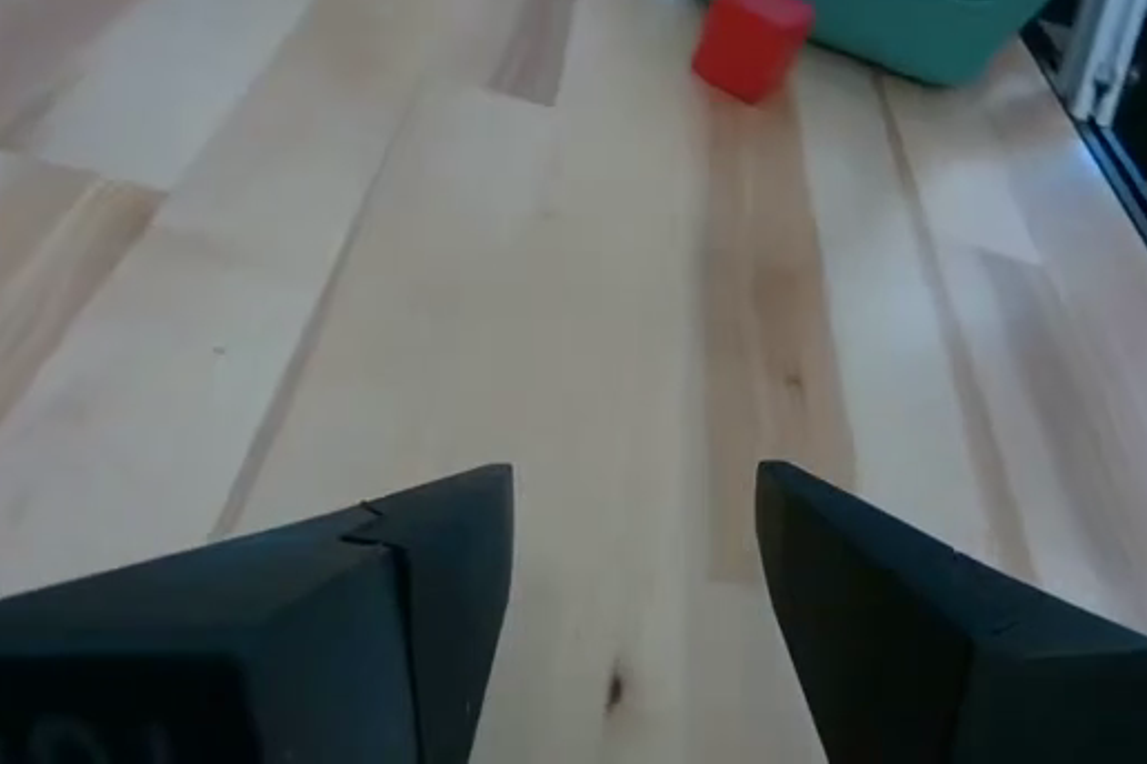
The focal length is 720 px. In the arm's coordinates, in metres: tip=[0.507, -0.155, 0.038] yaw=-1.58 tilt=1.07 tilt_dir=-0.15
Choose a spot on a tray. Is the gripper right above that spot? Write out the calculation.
Tray: at (896, 16)
Going straight down, the gripper lands at: (573, 597)
Gap right in the picture: about 0.125 m
Gap up in the picture: about 0.239 m
Picture right, in the arm's axes = (cos(yaw), sin(yaw)) = (cos(-1.58), sin(-1.58)) = (-0.009, -1.000)
Picture up, in the arm's axes = (-sin(yaw), cos(yaw)) = (1.000, -0.009)
Move = gap right * picture right + gap up * picture up = 0.125 * (-0.009, -1.000) + 0.239 * (1.000, -0.009) = (0.238, -0.127) m
New position = tip + move = (0.507, -0.155) + (0.238, -0.127) = (0.745, -0.282) m
Length of the move = sqrt(0.238^2 + (-0.127)^2) = 0.270 m
Lined up (within 0.02 m)? 0.270 >= 0.02, so no
